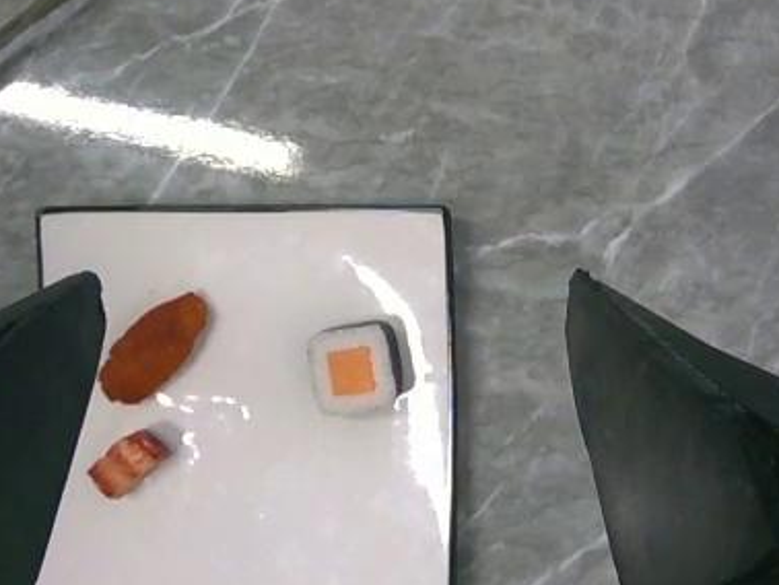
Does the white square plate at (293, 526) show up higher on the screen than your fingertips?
No.
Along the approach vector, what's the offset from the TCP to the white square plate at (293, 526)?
4.8 centimeters more.
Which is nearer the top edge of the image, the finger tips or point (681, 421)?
The finger tips are nearer the top of the image than point (681, 421).
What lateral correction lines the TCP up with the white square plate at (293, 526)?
For the white square plate at (293, 526): 2.7 centimeters to the left.
